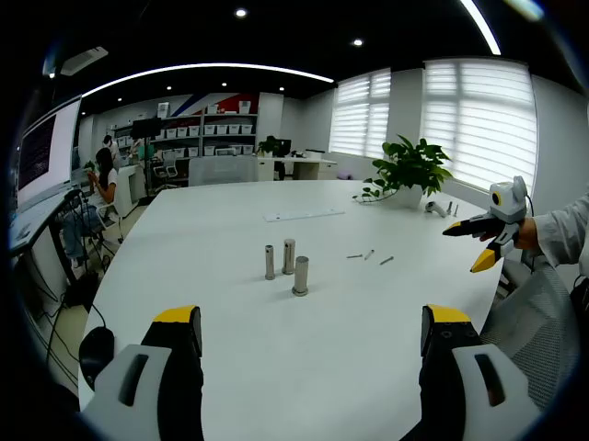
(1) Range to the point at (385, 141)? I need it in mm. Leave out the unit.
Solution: 2830
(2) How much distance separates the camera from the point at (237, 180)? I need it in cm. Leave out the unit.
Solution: 108.1
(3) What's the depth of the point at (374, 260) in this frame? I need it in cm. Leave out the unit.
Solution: 40.9
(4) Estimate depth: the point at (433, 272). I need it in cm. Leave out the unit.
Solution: 36.9
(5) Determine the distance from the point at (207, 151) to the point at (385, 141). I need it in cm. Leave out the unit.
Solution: 408.0
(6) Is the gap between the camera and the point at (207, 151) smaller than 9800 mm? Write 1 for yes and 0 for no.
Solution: 1
